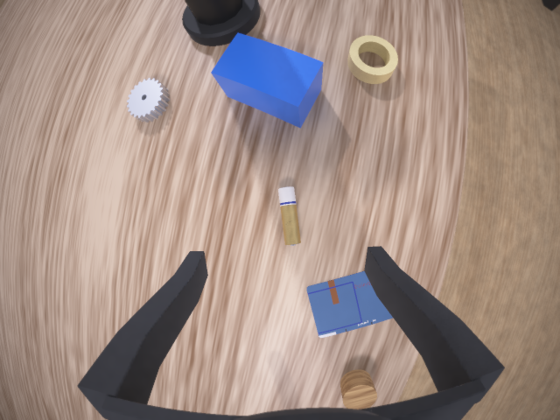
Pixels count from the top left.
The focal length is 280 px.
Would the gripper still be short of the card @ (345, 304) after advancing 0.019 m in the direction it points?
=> Yes
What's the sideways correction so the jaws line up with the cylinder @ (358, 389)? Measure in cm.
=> I'd say 6.7 cm to the right.
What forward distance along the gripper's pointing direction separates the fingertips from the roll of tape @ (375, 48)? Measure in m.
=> The roll of tape @ (375, 48) is 0.132 m ahead.
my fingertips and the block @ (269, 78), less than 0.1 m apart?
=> No
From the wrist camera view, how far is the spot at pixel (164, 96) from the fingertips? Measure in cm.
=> Distance is 21.5 cm.
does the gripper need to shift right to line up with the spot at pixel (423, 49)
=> Yes
